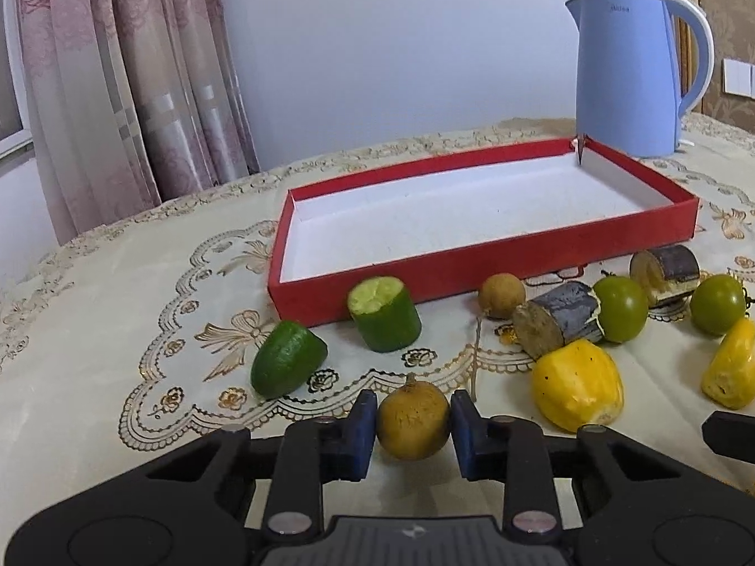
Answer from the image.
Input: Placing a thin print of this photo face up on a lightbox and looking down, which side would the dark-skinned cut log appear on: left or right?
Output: right
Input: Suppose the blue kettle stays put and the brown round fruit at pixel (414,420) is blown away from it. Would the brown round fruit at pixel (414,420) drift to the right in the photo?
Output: no
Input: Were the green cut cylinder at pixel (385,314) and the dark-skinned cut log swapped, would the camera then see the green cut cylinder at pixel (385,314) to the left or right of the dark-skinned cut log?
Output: right
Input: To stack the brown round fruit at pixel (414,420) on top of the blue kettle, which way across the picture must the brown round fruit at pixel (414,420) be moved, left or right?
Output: right
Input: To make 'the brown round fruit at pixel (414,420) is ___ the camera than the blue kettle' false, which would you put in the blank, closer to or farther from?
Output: farther from
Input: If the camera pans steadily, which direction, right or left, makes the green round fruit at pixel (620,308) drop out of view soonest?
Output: left
